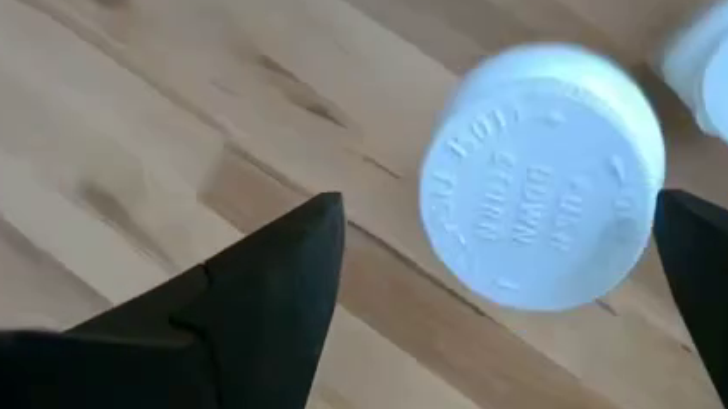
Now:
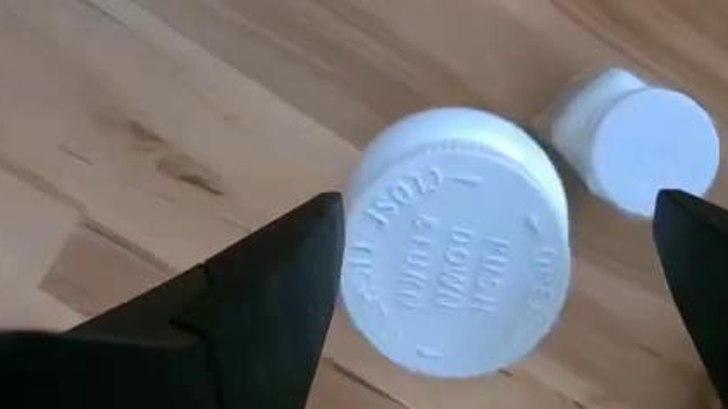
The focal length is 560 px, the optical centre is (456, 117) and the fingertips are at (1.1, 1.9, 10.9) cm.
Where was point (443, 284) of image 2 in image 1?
[520, 219]
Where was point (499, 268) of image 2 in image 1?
[577, 209]
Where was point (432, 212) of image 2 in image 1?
[511, 149]
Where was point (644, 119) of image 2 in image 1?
out of view
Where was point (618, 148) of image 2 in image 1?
out of view
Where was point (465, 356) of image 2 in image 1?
[542, 291]
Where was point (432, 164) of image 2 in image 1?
[514, 102]
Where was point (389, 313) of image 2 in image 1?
[468, 244]
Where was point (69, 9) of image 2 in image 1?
out of view
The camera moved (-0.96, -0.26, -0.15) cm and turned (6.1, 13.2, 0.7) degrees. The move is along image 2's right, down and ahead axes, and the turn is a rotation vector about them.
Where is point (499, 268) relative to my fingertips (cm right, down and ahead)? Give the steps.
In image 1: (577, 209)
Lens distortion: small
Without the rotation = (577, 209) rotated by (-6.1, -13.2, -0.7) degrees = (449, 268)
Parallax in x = 449 - 499 = -50 px
Pixels from centre = 449 - 456 = -7 px
Depth = (focal length × move right - pixels from centre × move ahead) / parallax = (560 × (-0.96) - (-7) × (-0.15)) / (-50) = (-537.6 - 1.05) / (-50) = -538.65 / (-50) = 10.8 cm
Right of the camera = (x - centre x) × depth / focal length = (499 - 456) × 10.8 / 560 = 0.8 cm
Down from the camera = (y - centre y) × depth / focal length = (268 - 117) × 10.8 / 560 = 2.9 cm
From the fingertips = (right, down, depth) - fingertips = (0.8, 2.9, 10.8) - (1.1, 1.9, 10.9) = (-0.3, 1.0, -0.1) cm
Would closing now pinch that exact spot? yes
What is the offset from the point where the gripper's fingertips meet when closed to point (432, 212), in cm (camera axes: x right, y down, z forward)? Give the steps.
In image 1: (511, 149)
Lens distortion: small
Without the rotation = (511, 149) rotated by (-6.1, -13.2, -0.7) degrees = (382, 210)
Parallax in x = 382 - 432 = -50 px
Pixels from centre = 382 - 456 = -74 px
Depth = (focal length × move right - pixels from centre × move ahead) / parallax = (560 × (-0.96) - (-74) × (-0.15)) / (-50) = (-537.6 - 11.1) / (-50) = -548.7 / (-50) = 11.0 cm
Right of the camera = (x - centre x) × depth / focal length = (432 - 456) × 11.0 / 560 = -0.5 cm
Down from the camera = (y - centre y) × depth / focal length = (212 - 117) × 11.0 / 560 = 1.9 cm
From the fingertips = (right, down, depth) - fingertips = (-0.5, 1.9, 11.0) - (1.1, 1.9, 10.9) = (-1.6, 0.0, 0.1) cm
Would closing now pinch that exact spot? yes
